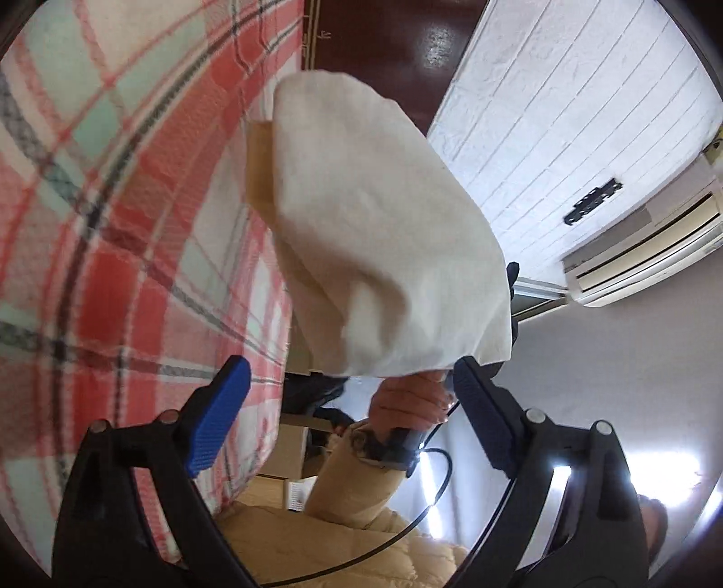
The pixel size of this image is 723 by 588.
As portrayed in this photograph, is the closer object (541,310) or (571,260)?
(571,260)

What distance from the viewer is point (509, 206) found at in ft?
2.18

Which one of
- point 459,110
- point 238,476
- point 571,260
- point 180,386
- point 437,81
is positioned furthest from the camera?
point 571,260

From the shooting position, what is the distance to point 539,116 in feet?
1.22

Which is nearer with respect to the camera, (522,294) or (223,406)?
(223,406)

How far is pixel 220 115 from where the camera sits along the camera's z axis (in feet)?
0.47

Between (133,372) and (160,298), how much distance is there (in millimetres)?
41

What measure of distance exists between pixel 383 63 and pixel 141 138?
39.4 centimetres

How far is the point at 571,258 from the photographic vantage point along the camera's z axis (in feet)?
2.76

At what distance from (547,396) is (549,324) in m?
0.41

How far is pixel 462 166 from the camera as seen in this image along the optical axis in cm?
55.2

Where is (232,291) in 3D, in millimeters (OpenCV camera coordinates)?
(-111, 5, 247)

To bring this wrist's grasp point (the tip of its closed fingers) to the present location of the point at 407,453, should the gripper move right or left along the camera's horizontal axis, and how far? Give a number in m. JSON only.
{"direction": "right", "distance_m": 0.049}

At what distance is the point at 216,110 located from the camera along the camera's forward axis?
13.4 centimetres

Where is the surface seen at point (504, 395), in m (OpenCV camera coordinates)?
(0.053, 0.038, 0.081)

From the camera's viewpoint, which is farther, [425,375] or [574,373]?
[574,373]

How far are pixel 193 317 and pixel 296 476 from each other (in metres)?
1.52

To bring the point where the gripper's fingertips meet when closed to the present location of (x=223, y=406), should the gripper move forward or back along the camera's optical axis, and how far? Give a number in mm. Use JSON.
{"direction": "back", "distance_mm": 42}

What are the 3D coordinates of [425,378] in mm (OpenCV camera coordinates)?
(63, 78, 220)

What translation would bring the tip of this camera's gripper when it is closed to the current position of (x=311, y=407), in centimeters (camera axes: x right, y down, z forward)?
(-20.5, 59.7, 121.5)

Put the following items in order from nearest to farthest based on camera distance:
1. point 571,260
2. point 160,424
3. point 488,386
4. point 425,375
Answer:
point 160,424 < point 488,386 < point 425,375 < point 571,260

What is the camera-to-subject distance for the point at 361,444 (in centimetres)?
24.9

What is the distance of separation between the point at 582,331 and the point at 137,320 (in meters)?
1.60

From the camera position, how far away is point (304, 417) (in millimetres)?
1322

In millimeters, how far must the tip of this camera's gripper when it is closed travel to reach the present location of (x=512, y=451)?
85

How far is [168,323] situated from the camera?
0.419ft

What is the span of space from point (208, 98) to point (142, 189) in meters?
0.07
